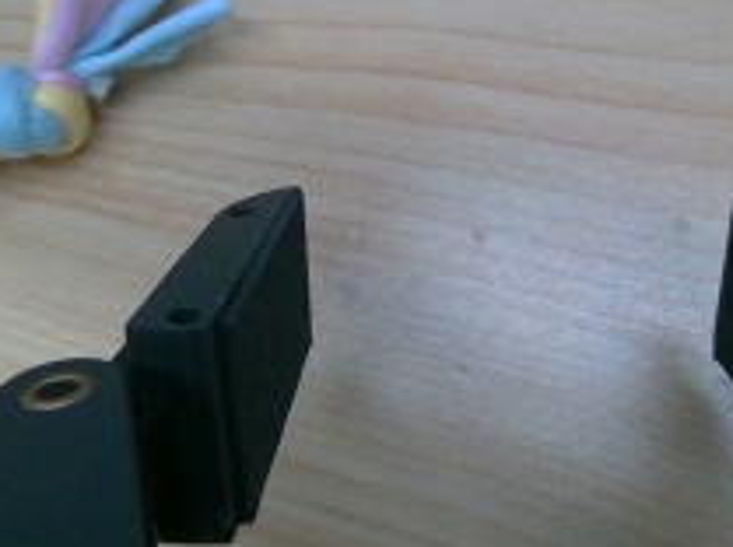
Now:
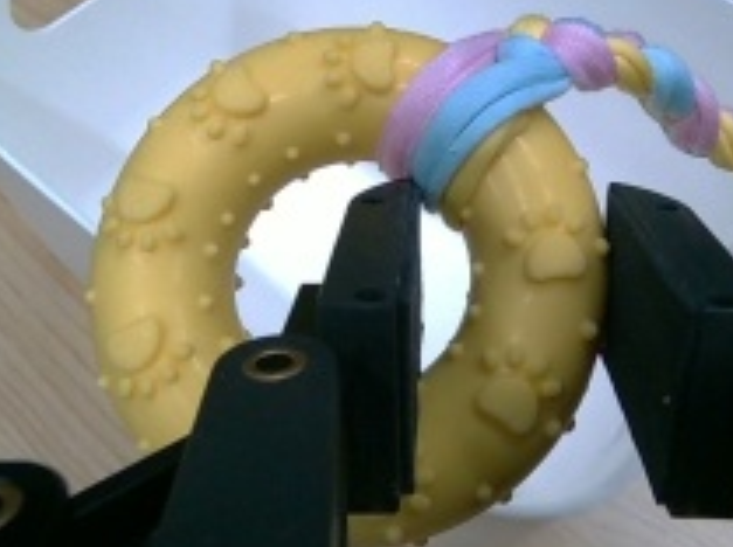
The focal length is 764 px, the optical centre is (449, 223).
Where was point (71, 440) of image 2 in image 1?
out of view
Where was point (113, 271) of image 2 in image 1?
moved
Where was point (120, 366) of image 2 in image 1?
moved
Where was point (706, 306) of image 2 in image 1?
on the gripper
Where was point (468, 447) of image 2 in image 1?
moved
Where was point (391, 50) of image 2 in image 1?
out of view
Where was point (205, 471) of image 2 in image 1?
on the gripper
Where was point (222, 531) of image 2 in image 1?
on the gripper
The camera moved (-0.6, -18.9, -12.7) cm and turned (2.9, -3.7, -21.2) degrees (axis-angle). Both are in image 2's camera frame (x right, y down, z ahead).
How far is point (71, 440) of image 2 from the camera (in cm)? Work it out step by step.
Match in image 1: out of view, so can't triangulate
Depth ≈ 29.7 cm
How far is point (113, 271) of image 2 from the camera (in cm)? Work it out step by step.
Match in image 1: it moved, so can't triangulate
Depth ≈ 10.1 cm
